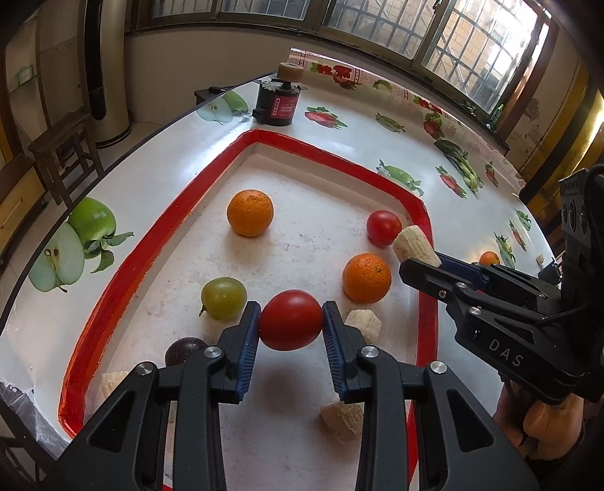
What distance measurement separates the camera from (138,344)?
114 mm

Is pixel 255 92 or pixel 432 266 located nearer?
pixel 432 266

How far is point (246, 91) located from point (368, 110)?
30.1 cm

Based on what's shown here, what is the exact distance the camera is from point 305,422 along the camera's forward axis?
0.368 feet

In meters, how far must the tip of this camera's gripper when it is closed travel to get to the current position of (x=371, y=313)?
0.055

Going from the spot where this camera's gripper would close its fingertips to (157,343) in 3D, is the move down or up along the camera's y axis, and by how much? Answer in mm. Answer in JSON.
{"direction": "down", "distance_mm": 24}

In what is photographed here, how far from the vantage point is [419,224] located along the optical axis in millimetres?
217

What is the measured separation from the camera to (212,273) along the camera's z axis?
0.508 feet

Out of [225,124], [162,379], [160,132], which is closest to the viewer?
[162,379]

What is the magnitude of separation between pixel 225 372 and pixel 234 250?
4.23 inches

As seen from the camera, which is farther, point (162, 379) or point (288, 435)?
point (288, 435)

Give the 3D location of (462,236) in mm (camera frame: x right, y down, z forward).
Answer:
(245, -16, 265)

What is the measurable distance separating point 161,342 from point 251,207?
0.110 meters

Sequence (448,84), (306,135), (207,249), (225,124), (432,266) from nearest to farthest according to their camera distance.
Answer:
(432,266), (207,249), (225,124), (306,135), (448,84)

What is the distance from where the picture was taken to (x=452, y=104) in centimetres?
88.9

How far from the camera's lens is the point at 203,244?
0.544 feet

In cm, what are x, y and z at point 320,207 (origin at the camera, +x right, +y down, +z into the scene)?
(2.8, -3.8, 21.6)

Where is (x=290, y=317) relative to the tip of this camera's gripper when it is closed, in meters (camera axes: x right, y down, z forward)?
(0.001, -0.003, -0.026)

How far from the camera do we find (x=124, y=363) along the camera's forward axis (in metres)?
0.104

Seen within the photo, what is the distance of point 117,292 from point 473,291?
8.03 inches

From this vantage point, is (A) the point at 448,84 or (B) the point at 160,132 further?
(A) the point at 448,84

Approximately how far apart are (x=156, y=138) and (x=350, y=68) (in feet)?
1.433

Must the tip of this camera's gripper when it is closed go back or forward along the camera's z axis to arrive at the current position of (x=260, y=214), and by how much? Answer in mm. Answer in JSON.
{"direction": "forward", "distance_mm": 33}

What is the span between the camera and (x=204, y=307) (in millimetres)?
125

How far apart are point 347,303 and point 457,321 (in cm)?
8.5

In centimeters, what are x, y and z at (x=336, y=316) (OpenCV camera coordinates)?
(2.2, 3.2, 10.5)

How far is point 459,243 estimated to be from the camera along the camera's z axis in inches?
9.97
